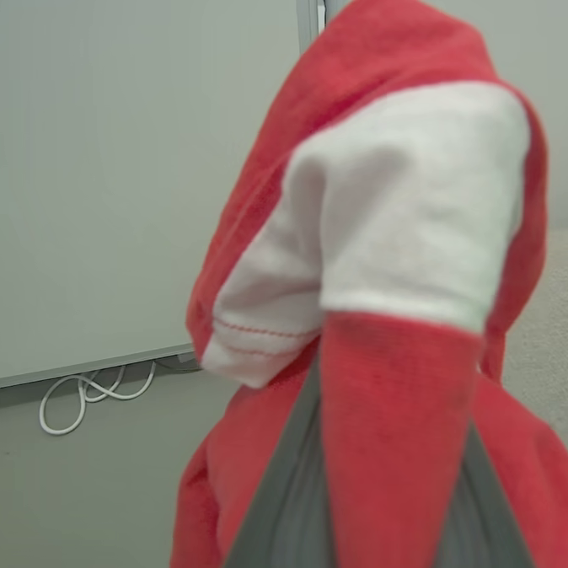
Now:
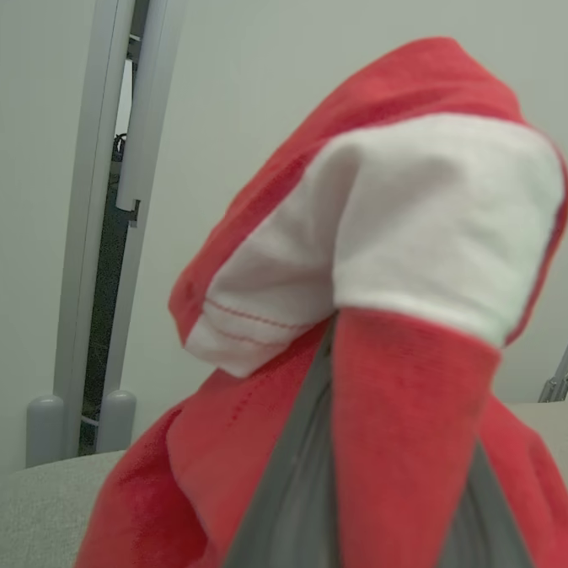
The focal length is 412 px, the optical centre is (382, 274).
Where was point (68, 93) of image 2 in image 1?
[294, 41]
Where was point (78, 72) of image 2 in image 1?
[297, 24]
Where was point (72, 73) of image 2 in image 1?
[293, 26]
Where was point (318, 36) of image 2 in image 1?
out of view
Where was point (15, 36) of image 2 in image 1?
[260, 11]
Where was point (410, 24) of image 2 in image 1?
out of view
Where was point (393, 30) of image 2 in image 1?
out of view
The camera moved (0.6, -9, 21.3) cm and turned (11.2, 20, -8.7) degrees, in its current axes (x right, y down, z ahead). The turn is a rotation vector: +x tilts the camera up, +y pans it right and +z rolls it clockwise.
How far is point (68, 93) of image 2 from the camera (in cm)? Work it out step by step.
Match in image 1: (294, 41)
Lens distortion: too large to triangulate
Depth by eye ≈ 40.1 cm
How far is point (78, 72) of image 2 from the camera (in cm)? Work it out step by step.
Match in image 1: (297, 24)
Lens distortion: too large to triangulate
Depth by eye ≈ 39.8 cm
